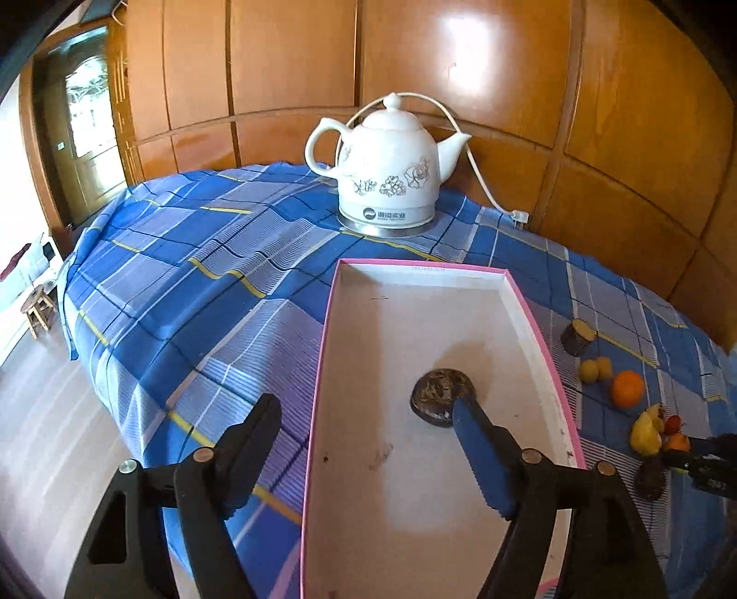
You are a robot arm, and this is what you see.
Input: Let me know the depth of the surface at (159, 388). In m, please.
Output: 0.189
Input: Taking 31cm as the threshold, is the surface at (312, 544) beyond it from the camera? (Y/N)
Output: N
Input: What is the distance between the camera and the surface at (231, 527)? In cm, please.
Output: 12.2
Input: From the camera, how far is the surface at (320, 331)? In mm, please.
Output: 253
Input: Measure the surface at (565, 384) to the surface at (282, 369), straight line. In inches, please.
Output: 10.2
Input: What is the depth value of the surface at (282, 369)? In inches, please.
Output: 8.2
